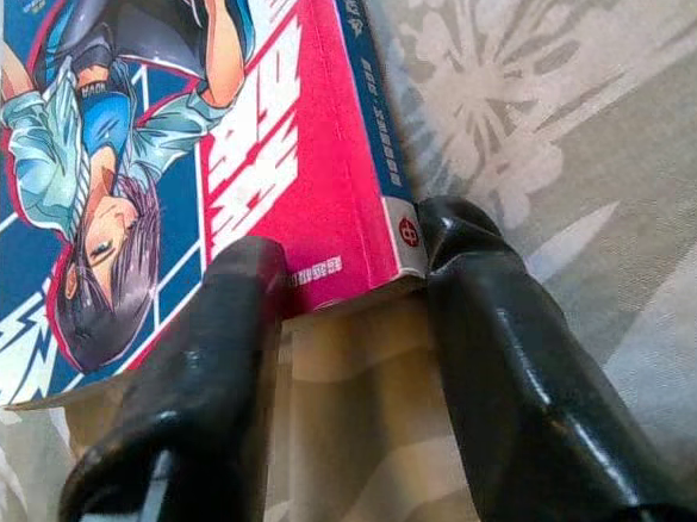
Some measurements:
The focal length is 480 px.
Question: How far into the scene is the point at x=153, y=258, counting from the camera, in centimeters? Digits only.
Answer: 14.4

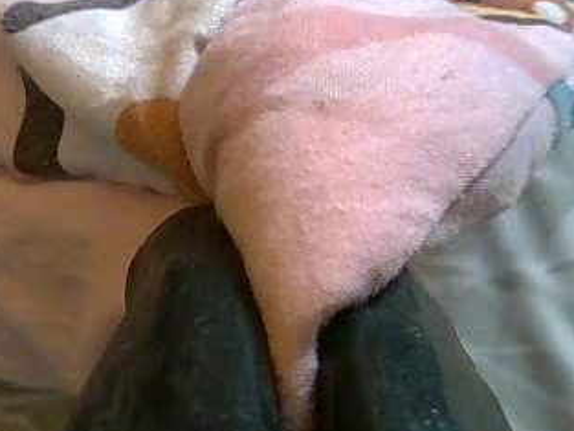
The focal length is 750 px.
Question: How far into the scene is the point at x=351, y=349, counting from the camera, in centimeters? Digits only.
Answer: 6.0

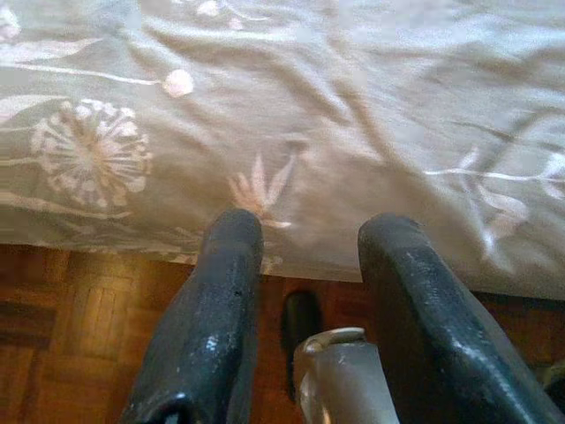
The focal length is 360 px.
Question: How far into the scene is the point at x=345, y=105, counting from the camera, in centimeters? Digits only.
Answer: 25.5

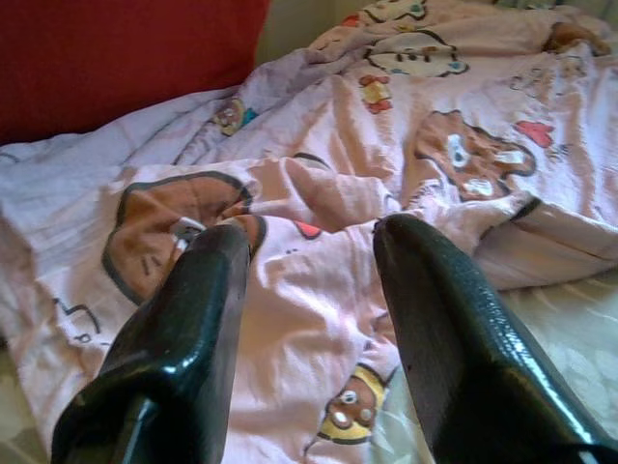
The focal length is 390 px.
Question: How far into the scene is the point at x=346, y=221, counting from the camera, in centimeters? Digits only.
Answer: 43.7

